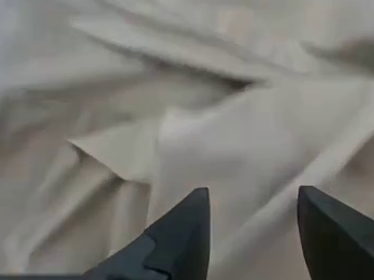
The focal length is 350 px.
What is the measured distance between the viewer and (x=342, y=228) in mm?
72

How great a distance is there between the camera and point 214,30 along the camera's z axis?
0.187m

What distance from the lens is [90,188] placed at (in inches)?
7.14

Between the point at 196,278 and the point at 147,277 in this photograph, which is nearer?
the point at 147,277

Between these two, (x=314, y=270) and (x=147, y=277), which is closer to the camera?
(x=147, y=277)

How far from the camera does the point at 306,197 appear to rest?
0.303ft

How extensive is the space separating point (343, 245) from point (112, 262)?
0.047m

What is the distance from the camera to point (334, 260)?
0.246 ft

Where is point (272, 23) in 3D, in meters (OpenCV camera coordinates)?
(0.047, -0.064, 0.189)

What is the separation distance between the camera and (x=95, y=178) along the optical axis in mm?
183

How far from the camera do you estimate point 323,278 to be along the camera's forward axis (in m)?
0.082

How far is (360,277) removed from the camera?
2.52 inches

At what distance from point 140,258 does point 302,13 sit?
0.170 meters

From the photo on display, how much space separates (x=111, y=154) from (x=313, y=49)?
120 mm

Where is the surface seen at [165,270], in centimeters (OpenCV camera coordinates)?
(-0.4, 2.2, 5.9)

